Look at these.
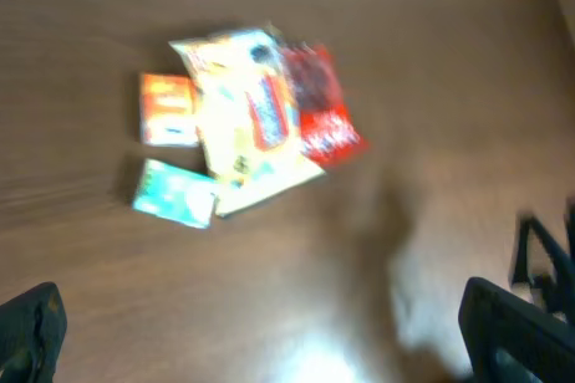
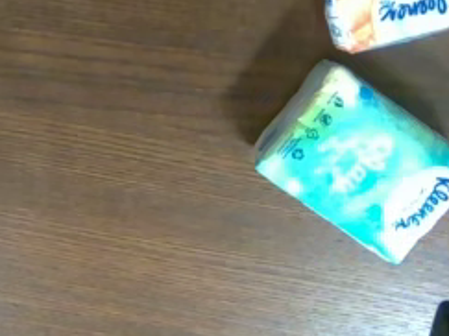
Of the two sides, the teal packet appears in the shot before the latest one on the left.
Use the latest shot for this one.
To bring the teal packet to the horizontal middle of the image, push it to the left.
